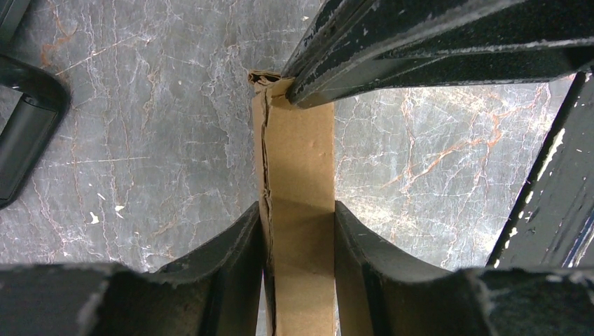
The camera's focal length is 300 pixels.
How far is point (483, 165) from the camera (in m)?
0.253
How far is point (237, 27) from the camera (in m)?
0.229
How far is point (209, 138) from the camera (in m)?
0.248
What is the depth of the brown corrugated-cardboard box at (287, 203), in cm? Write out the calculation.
Actual size ≈ 2.9 cm
Opposite edges: (260, 205), (333, 200)
Apparent size = √((333 - 260)² + (205 - 200)²) = 73 px
Distance from the camera = focal length · actual size / apparent size = 300 · 2.9 / 73 = 11.9 cm
